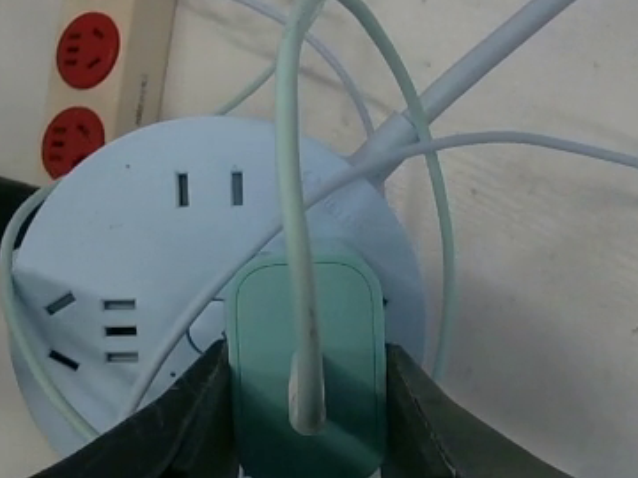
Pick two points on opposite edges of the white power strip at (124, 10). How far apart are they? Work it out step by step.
Real span: about 5.1 cm
Edges: (64, 1), (172, 18)
Span in the image = sqrt((172 - 64)^2 + (18 - 1)^2) = 109 px
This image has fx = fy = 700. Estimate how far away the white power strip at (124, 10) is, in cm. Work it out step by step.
Distance from the camera = focal length * real span / span in the image = 700 * 5.1 / 109 = 32.8 cm
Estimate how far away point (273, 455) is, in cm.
12.9
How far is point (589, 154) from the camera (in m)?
0.25
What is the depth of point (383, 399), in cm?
12.9
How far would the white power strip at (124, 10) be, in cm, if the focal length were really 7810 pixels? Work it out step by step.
Distance from the camera = focal length * real span / span in the image = 7810 * 5.1 / 109 = 365.4 cm
